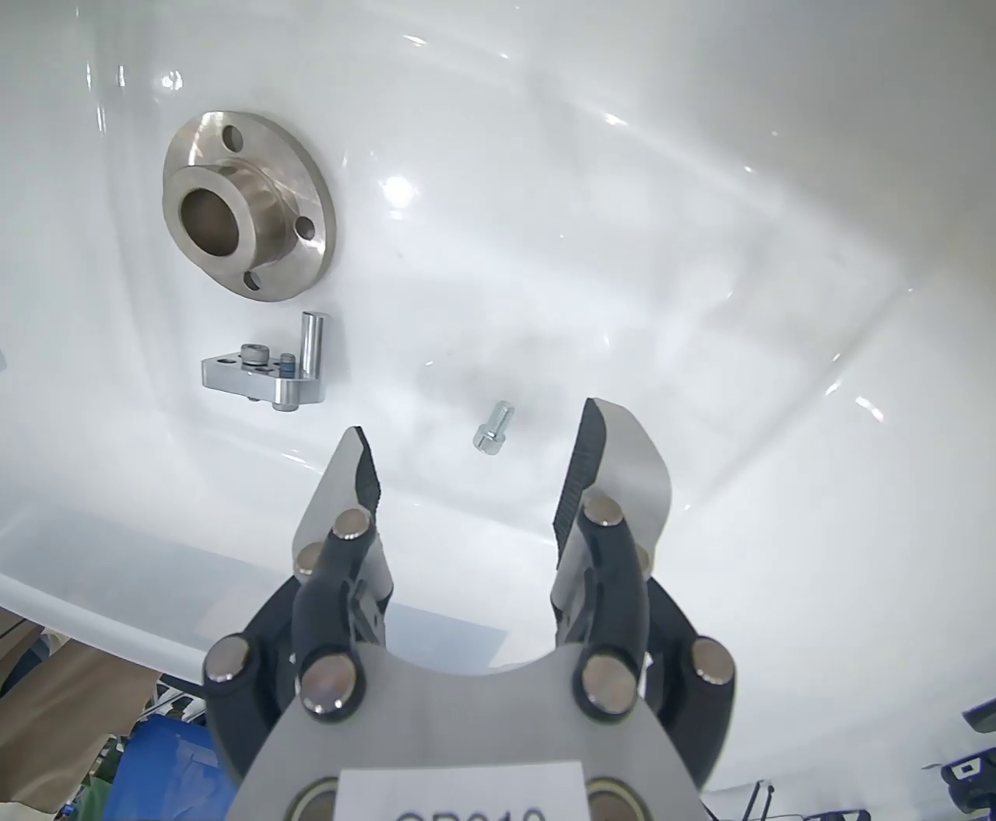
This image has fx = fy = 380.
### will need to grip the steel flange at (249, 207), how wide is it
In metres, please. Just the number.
0.063

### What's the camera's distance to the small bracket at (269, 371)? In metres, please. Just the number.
0.150

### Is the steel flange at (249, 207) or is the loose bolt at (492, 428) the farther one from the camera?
loose bolt

